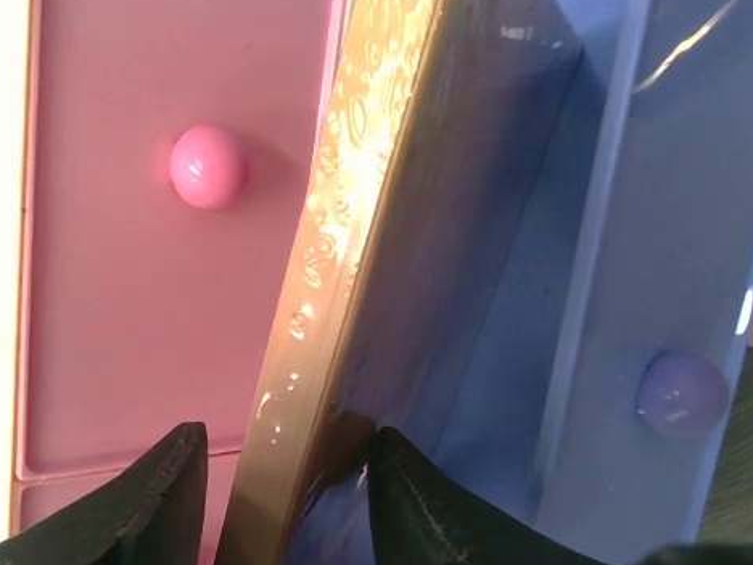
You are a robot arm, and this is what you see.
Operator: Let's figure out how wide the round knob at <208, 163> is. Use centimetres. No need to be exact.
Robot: 2 cm.
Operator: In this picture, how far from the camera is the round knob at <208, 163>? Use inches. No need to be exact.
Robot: 6 in.
